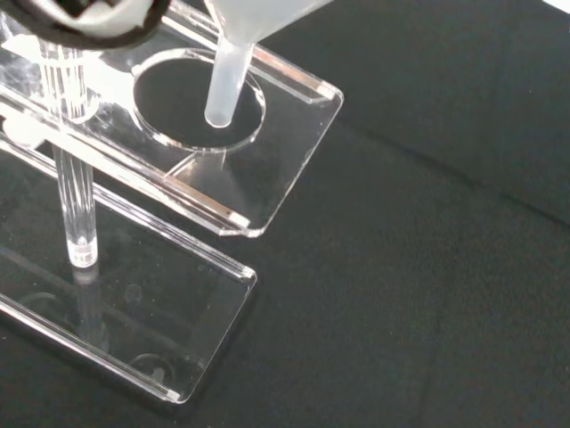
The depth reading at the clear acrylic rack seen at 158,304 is 340 mm.
